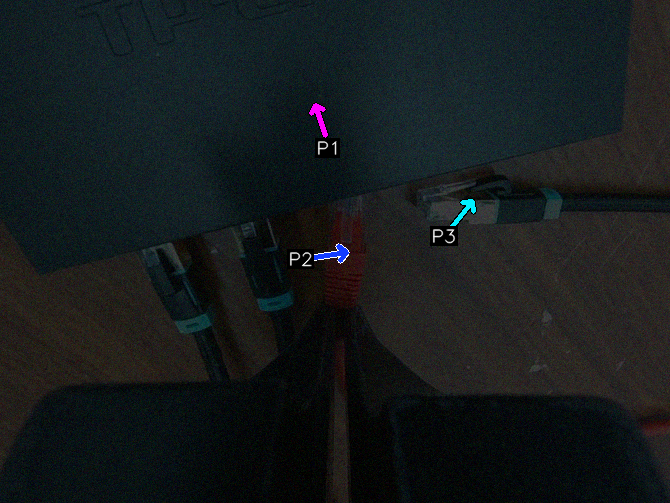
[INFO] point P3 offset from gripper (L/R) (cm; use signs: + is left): -4.2
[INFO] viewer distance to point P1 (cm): 9.6
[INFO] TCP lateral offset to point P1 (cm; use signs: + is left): +0.5
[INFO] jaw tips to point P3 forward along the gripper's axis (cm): 1.4
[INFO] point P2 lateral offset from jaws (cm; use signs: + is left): -0.2
